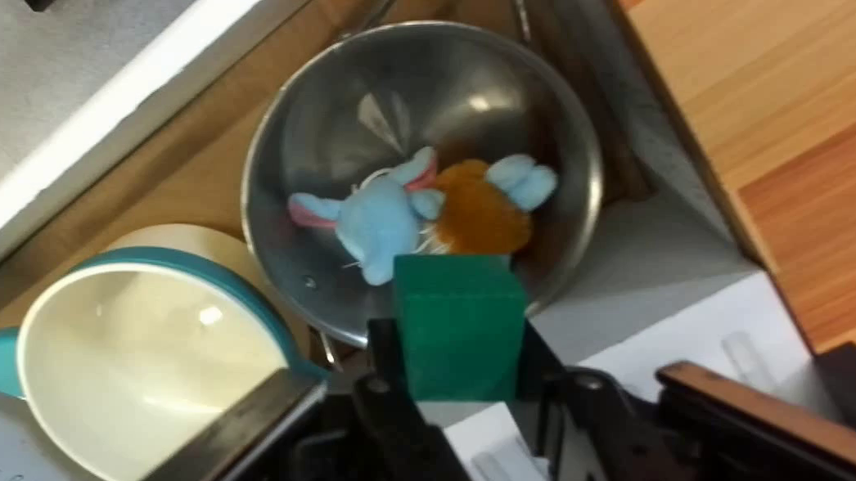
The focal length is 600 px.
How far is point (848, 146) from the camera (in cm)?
16.2
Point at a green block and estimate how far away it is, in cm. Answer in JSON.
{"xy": [461, 303], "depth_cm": 14.0}
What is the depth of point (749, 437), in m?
0.106
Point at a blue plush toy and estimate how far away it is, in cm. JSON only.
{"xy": [380, 218], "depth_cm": 25.6}
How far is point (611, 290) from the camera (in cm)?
22.2
